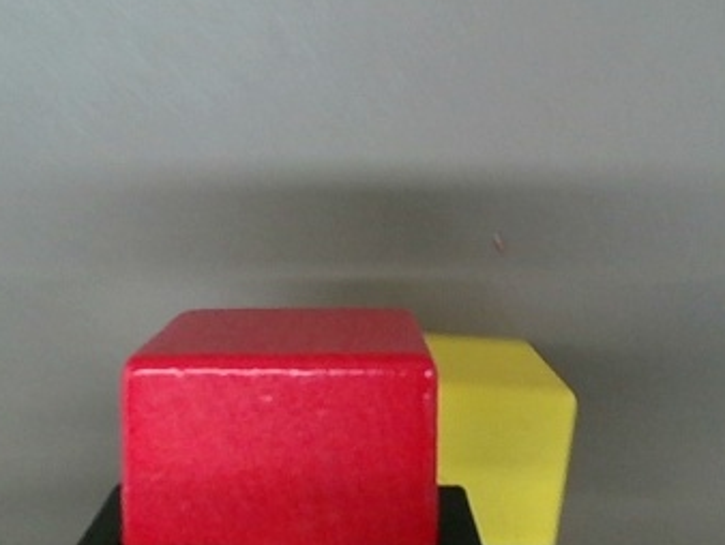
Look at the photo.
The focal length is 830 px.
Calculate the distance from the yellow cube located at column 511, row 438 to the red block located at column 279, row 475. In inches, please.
4.0 in.
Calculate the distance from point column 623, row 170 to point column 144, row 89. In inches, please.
6.0 in.
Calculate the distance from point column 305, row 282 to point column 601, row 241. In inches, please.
3.8 in.
